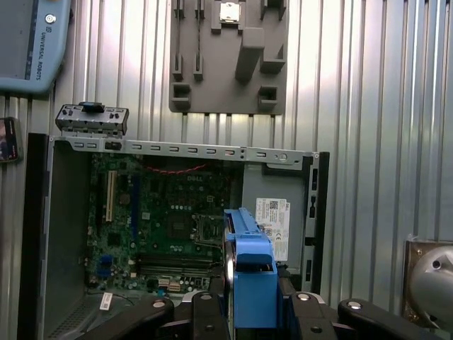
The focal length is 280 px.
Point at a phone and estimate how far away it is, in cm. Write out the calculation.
Position in the image: (11, 151)
Edges: (11, 117), (11, 161)
Size in pixels = 161 - 117 = 44 px
Actual size ~ 7.6 cm
Distance = focal length * actual size / size in pixels = 280 * 7.6 / 44 = 48.4 cm
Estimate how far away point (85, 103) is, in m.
0.361
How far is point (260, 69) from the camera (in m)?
0.494
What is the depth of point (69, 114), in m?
0.368
